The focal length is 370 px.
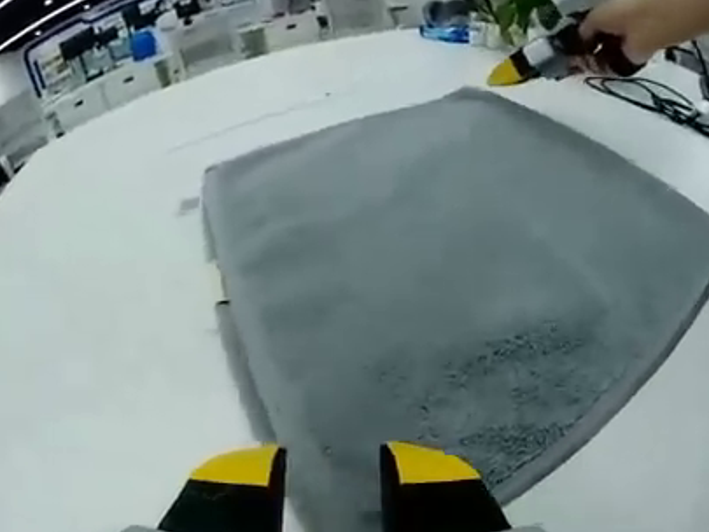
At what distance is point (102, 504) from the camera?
0.12 m

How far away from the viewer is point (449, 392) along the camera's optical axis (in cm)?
15.5

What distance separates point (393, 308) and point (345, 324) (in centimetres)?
2.6

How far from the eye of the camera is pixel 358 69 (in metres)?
0.62

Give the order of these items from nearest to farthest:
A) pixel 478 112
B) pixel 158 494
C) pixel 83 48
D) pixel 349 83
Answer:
pixel 158 494 < pixel 478 112 < pixel 349 83 < pixel 83 48

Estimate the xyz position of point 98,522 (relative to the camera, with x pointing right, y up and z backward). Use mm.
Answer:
(-121, -120, -112)

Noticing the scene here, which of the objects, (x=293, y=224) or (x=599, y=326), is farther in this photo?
(x=293, y=224)

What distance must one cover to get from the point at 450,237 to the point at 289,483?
0.17 metres

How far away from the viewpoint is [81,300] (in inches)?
9.07

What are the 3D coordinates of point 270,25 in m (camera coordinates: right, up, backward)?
(-0.600, 1.752, -2.240)

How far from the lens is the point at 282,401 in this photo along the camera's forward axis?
0.525 feet

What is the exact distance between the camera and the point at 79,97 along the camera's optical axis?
1.87 m

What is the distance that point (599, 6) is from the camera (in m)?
0.23

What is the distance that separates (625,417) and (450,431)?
0.09m

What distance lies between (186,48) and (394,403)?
2.86m

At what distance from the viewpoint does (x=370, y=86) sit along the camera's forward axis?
51.3 centimetres

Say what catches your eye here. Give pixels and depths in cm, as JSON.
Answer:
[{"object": "grey towel", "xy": [466, 254], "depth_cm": 22.0}, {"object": "white table", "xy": [46, 343], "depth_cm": 20.0}]
